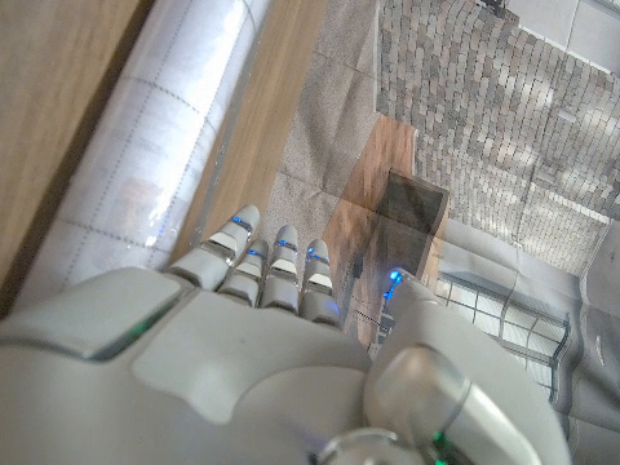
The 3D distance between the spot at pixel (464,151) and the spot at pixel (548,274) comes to 26.8 centimeters.
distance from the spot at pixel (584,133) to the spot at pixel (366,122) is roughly 43.2 centimeters
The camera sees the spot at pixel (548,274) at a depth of 50.4 centimeters.
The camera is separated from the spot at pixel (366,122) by 52.6 centimeters.
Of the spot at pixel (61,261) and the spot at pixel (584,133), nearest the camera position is the spot at pixel (61,261).
